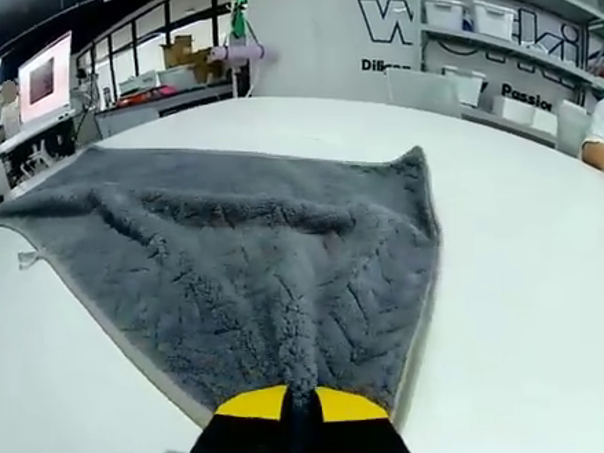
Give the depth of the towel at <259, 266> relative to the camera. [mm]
178 millimetres
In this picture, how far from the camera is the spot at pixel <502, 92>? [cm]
181.3 centimetres
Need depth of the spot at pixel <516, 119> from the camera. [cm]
149.9 centimetres
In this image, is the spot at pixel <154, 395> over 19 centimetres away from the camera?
no
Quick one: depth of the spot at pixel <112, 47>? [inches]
145.3 inches
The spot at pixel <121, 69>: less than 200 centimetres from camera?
no
